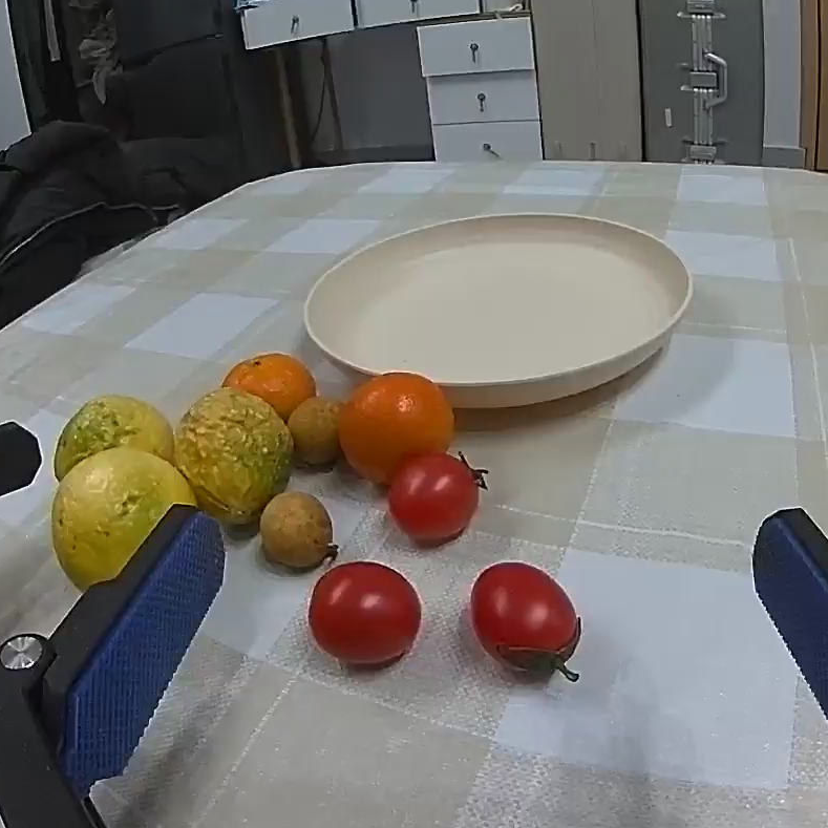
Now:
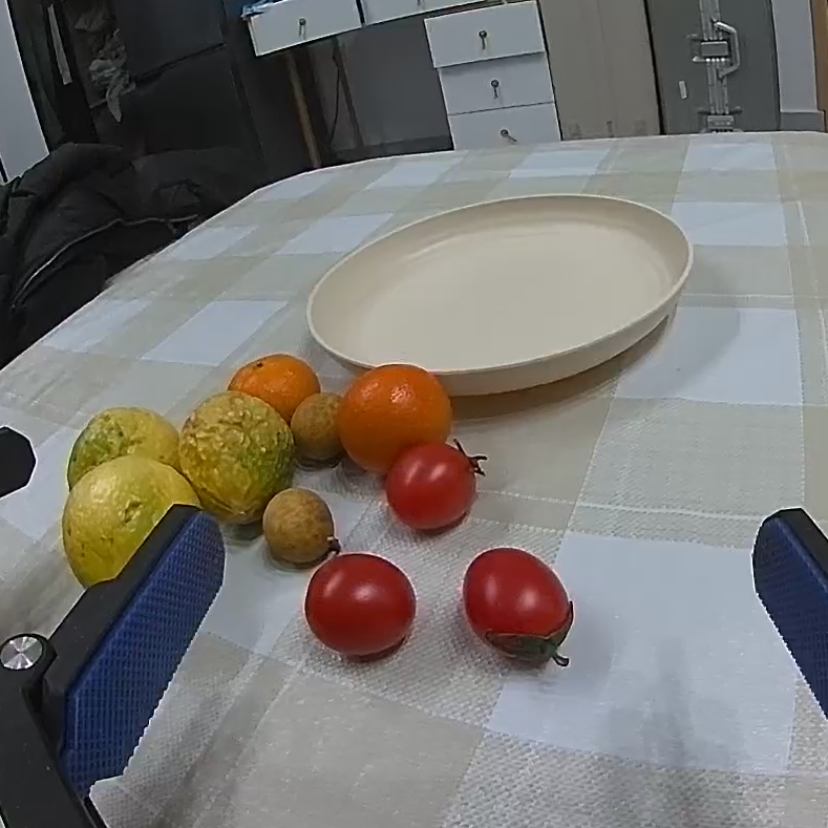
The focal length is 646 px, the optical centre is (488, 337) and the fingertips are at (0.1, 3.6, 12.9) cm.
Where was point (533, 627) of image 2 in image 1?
[544, 641]
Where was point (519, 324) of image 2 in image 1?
[521, 340]
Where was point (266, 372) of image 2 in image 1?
[264, 370]
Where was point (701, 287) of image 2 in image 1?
[698, 315]
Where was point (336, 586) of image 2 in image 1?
[342, 593]
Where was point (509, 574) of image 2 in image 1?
[518, 588]
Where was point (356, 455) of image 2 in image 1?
[355, 461]
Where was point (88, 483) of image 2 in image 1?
[83, 472]
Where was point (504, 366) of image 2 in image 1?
[508, 382]
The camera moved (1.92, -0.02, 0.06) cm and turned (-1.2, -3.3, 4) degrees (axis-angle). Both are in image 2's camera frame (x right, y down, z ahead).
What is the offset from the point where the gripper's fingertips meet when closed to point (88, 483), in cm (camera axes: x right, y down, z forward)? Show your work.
Same point in image 1: (83, 472)
Lens distortion: too large to triangulate
Depth by eye ≈ 18.2 cm
Right of the camera ≈ -13.4 cm
Down from the camera ≈ 4.9 cm
From the fingertips = (right, down, depth) - fingertips = (-13.4, 4.9, 18.2) - (0.1, 3.6, 12.9) = (-13.5, 1.3, 5.3) cm
If I closed now, would that point be between the fingertips? no
